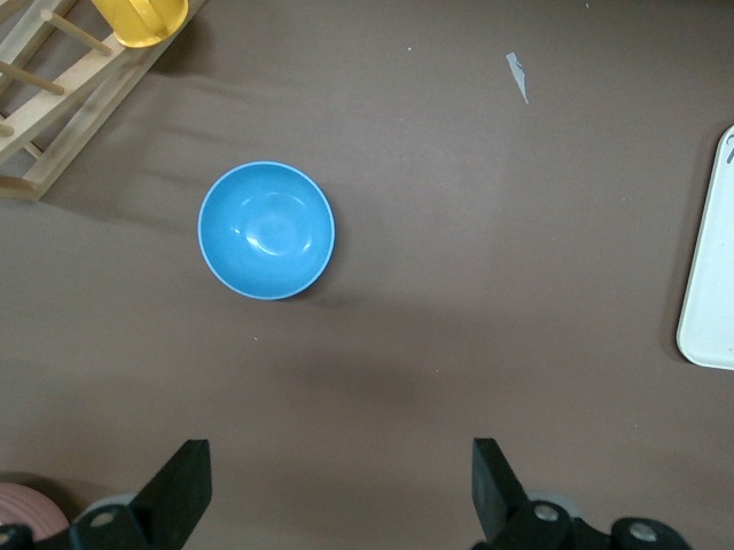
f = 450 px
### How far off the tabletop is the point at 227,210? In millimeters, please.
It's 33 millimetres up.

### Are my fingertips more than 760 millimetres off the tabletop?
no

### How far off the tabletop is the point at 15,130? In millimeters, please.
Its height is 77 millimetres.

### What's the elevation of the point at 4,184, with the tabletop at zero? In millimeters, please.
It's 42 millimetres up.

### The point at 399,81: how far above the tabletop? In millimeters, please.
Its height is 0 millimetres.

